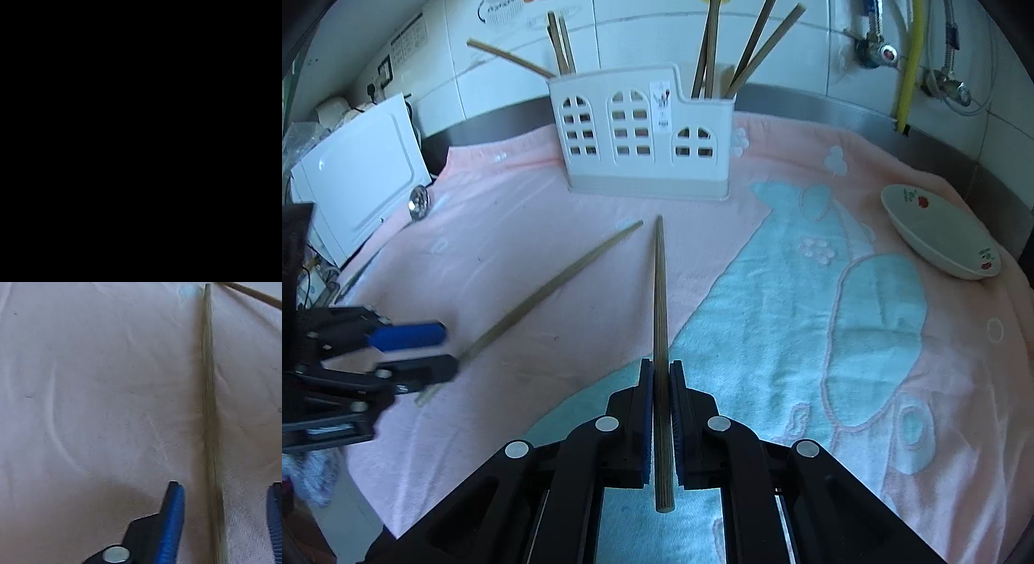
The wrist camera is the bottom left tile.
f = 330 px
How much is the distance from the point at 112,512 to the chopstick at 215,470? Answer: 0.051 meters
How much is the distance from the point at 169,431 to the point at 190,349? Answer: 0.064 meters
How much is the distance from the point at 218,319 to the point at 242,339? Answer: 0.026 meters
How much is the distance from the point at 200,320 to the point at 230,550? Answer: 0.157 meters
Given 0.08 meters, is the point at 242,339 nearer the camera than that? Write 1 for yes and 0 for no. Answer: 0
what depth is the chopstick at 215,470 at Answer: 0.149 meters
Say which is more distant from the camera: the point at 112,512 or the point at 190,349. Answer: the point at 190,349
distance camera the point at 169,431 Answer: 0.164 meters
